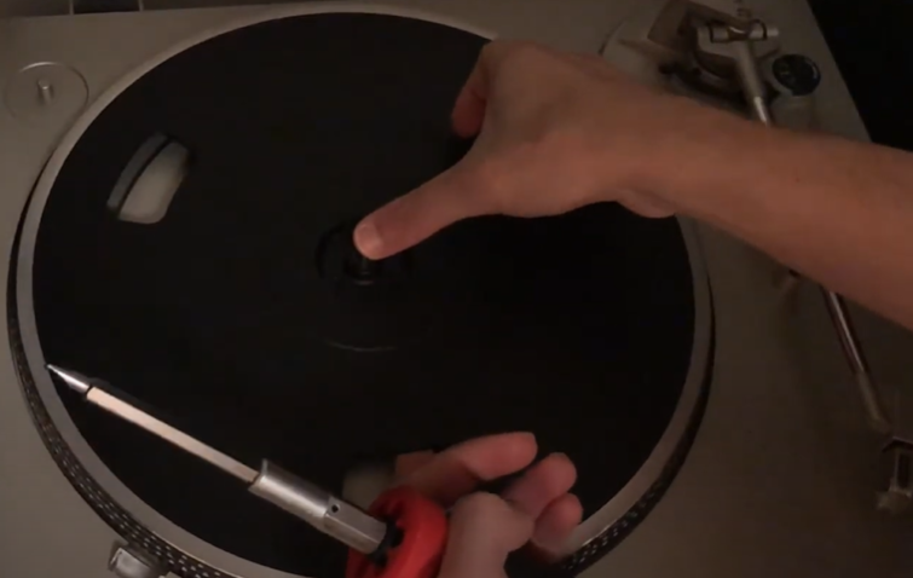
The z-distance from the camera to the metal screwdriver shaft seen at column 255, row 480 is 601 millimetres.
The actual distance between the point at column 514, row 249 and the point at column 420, row 312 is close to 58 millimetres.
Measured from the camera, the point at column 514, row 249 is 758 millimetres away.
Relative to the camera, the point at column 600, row 40 sits at a depth of 864 millimetres.
